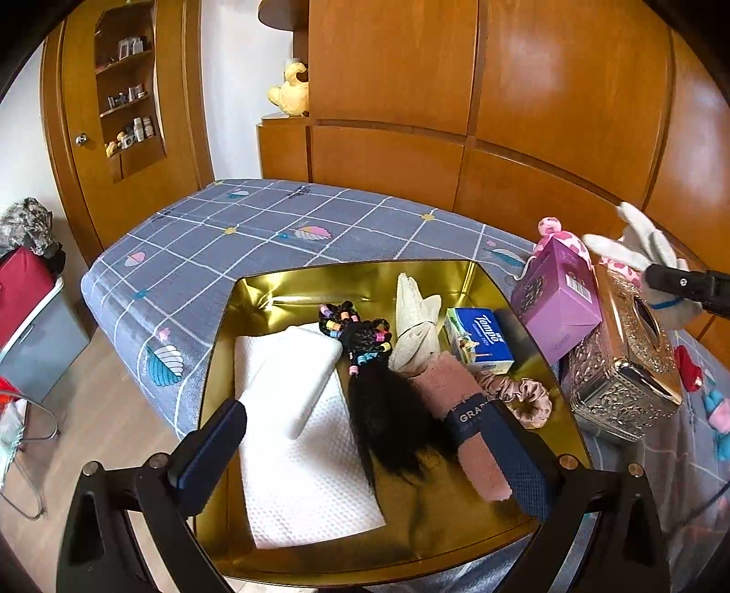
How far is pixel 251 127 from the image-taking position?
3.961 feet

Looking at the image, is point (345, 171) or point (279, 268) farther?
point (345, 171)

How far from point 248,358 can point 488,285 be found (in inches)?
10.42

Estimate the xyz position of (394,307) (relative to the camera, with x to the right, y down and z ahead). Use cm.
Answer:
(3.6, -1.3, 32.2)

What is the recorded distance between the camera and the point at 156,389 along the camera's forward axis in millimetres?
245

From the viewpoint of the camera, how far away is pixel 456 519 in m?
0.163

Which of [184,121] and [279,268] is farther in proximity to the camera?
[184,121]

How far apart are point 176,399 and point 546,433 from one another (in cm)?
35.4

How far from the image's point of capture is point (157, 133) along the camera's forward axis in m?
1.064

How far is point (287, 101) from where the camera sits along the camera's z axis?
57.4cm

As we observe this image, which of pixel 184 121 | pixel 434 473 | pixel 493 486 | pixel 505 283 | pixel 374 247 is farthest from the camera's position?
pixel 184 121

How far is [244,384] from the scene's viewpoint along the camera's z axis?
9.45 inches

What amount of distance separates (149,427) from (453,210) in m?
1.091

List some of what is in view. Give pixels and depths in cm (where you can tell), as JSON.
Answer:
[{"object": "bed", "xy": [256, 228], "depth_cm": 47.1}, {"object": "ornate metal box", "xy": [625, 365]}, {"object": "black hairpiece", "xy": [388, 411], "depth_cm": 19.5}, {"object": "gold tray", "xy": [256, 292], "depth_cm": 30.1}, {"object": "white towel", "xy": [292, 461], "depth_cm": 19.2}, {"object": "pink sock", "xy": [461, 411], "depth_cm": 18.8}]

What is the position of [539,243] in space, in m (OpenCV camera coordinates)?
(0.243, -0.103, 0.321)

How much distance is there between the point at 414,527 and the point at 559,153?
594 mm

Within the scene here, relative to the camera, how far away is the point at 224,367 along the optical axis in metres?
0.227

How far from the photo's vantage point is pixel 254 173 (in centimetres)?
142.8
